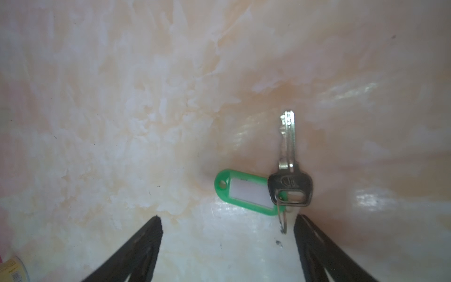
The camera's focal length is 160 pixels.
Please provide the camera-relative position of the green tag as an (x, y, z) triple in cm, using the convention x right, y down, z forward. (1.0, 3.5, 10.7)
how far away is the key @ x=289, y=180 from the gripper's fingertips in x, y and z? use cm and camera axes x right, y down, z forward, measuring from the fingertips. (3.7, -2.5, -0.1)
